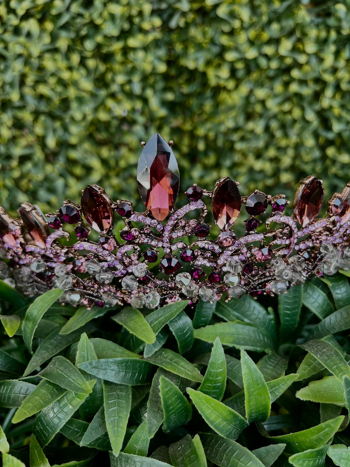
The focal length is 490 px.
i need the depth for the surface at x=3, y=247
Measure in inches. About 8.2 inches
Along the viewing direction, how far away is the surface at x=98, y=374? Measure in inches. About 6.9 inches
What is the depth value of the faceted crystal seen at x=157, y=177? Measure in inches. About 7.3 inches
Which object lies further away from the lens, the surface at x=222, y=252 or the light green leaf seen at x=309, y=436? The surface at x=222, y=252
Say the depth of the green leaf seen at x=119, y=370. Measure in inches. About 7.1 inches
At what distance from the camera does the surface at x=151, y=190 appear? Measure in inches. About 7.3 inches
